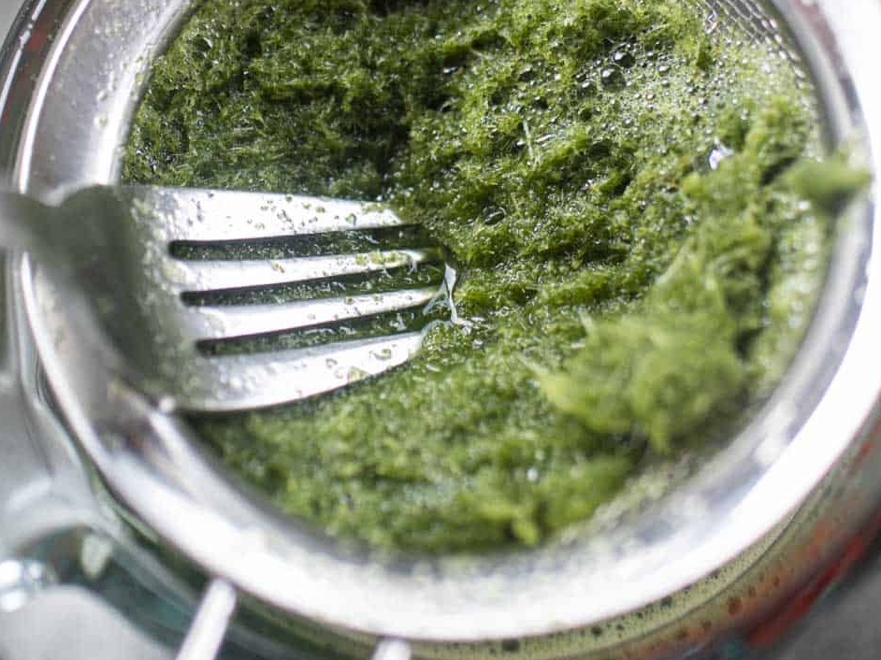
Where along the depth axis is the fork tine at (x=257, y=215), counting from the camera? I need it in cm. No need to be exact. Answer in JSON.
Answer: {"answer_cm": 19}
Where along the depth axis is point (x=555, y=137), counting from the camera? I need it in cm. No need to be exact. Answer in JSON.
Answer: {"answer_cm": 19}
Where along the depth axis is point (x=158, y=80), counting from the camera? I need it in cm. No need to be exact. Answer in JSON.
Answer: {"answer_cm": 20}
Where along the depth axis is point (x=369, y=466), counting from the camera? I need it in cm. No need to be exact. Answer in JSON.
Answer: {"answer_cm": 18}
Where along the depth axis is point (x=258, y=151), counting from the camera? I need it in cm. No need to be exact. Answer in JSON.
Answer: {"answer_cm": 20}
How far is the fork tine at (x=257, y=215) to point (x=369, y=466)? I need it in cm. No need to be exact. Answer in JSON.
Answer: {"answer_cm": 3}
